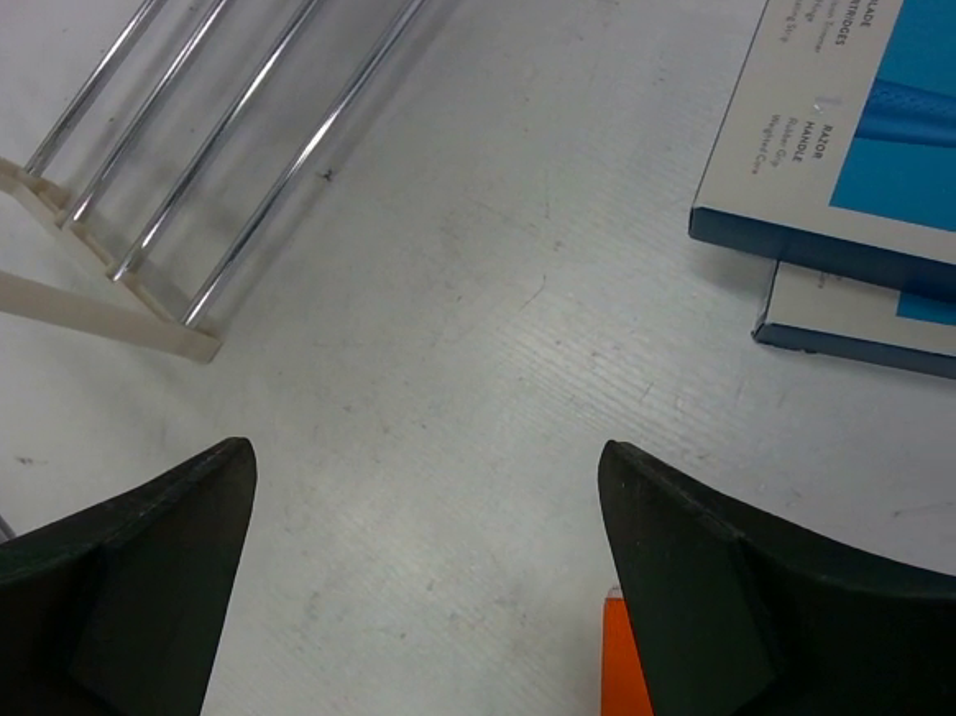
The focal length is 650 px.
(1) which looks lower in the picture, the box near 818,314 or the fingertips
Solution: The fingertips.
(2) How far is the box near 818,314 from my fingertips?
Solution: About 0.173 meters.
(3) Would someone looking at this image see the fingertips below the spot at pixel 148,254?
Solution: Yes.
